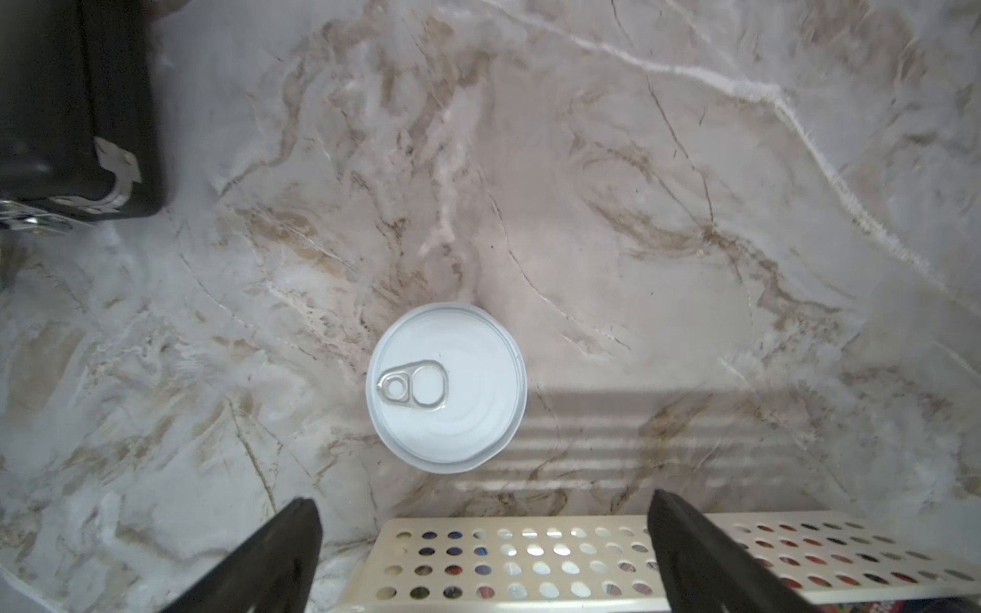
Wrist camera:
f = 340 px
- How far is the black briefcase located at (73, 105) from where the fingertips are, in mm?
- Something like 245 millimeters.
